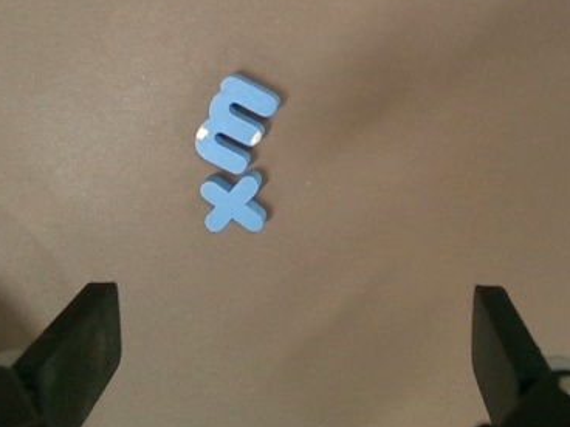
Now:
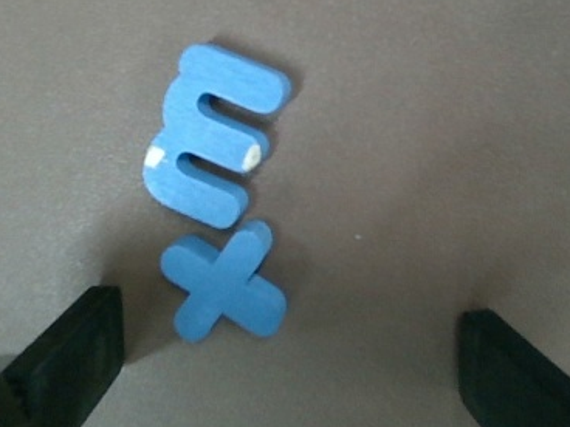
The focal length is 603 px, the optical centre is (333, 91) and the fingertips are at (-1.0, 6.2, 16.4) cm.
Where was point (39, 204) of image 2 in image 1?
[131, 150]
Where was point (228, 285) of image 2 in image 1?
[236, 204]
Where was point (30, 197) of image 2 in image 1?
[125, 145]
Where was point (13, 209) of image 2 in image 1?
[115, 152]
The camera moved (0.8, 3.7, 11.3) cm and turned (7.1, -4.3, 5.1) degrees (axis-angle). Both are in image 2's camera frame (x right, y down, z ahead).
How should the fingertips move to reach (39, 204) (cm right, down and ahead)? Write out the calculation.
Match in image 1: (131, 150)
Lens distortion: small
With the camera's turn undone = (131, 150) rotated by (-7.1, 4.3, -5.1) degrees = (186, 240)
Parallax in x = 186 - 39 = 147 px
Pixels from centre = 186 - 333 = -147 px
Depth = (focal length · move right - pixels from centre · move ahead) / parallax = (603 · 0.8 - (-147) · 11.3) / 147 = (482.4 - (-1661.1)) / 147 = 2143.5 / 147 = 14.6 cm
Right of the camera = (x - centre x) · depth / focal length = (39 - 333) · 14.6 / 603 = -7.1 cm
Down from the camera = (y - centre y) · depth / focal length = (204 - 91) · 14.6 / 603 = 2.7 cm
From the fingertips = (right, down, depth) - fingertips = (-7.1, 2.7, 14.6) - (-1.0, 6.2, 16.4) = (-6.1, -3.5, -1.8) cm
If I closed now, would that point be between the fingertips? no
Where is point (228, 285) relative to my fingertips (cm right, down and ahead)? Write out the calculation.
Match in image 1: (236, 204)
Lens distortion: small
With the camera's turn undone = (236, 204) rotated by (-7.1, 4.3, -5.1) degrees = (294, 289)
Parallax in x = 294 - 228 = 66 px
Pixels from centre = 294 - 333 = -39 px
Depth = (focal length · move right - pixels from centre · move ahead) / parallax = (603 · 0.8 - (-39) · 11.3) / 66 = (482.4 - (-440.7)) / 66 = 923.1 / 66 = 14.0 cm
Right of the camera = (x - centre x) · depth / focal length = (228 - 333) · 14.0 / 603 = -2.4 cm
Down from the camera = (y - centre y) · depth / focal length = (285 - 91) · 14.0 / 603 = 4.5 cm
From the fingertips = (right, down, depth) - fingertips = (-2.4, 4.5, 14.0) - (-1.0, 6.2, 16.4) = (-1.4, -1.7, -2.4) cm
If I closed now, would that point be between the fingertips? no
